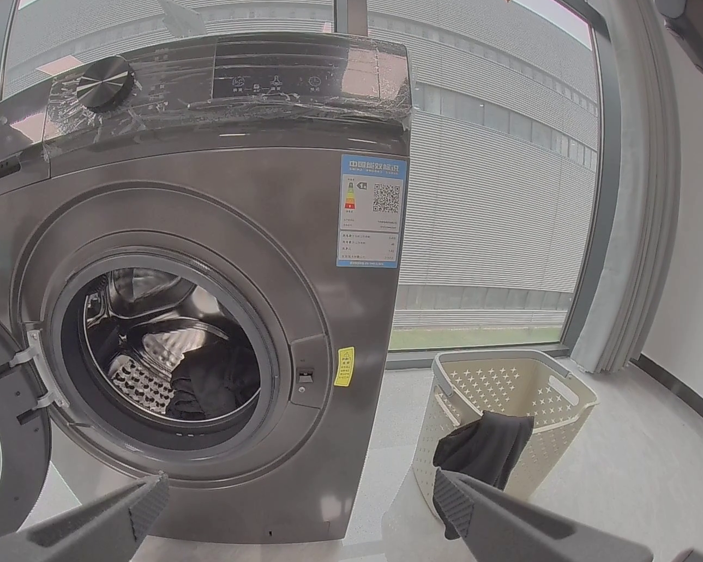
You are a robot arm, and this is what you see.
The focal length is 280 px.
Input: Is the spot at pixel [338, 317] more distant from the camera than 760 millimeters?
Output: no
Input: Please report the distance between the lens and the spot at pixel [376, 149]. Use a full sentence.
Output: Seen from the camera, the spot at pixel [376, 149] lies at a depth of 272 millimeters.
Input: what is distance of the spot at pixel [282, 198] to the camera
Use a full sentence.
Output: In this image, the depth of the spot at pixel [282, 198] is roughly 264 millimeters.
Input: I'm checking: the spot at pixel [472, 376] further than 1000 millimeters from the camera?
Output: no
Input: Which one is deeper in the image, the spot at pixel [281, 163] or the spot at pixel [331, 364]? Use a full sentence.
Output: Ranking the spot at pixel [331, 364] and the spot at pixel [281, 163] by depth, the farther comes out as the spot at pixel [331, 364].
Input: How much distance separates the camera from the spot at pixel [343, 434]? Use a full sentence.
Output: Relative to the camera, the spot at pixel [343, 434] sits at a depth of 359 millimeters.
